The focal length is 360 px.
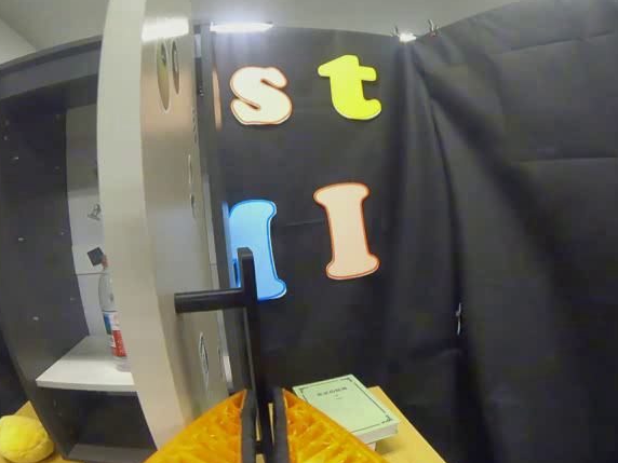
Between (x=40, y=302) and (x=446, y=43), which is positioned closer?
(x=40, y=302)

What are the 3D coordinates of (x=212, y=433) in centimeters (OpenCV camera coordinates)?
(-2.9, 7.4, 8.9)

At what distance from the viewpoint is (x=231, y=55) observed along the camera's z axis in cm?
91.4

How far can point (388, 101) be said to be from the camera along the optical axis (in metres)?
1.065

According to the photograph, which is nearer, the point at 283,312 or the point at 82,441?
the point at 82,441

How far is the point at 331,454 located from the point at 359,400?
28.12 inches

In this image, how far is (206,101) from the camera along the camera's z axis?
0.399m

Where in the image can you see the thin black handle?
[247,330]

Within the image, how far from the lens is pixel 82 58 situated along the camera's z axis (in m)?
0.341

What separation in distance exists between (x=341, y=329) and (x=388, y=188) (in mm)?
506

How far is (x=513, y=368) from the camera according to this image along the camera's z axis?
0.757m

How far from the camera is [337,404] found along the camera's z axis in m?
0.676

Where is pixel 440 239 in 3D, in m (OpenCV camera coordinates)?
(0.400, 0.021, 0.992)

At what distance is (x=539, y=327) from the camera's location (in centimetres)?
71.6

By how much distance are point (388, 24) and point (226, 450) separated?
1.429 m

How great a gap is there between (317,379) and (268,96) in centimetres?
97.1

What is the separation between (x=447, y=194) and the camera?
100.0 centimetres

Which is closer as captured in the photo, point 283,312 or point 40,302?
point 40,302
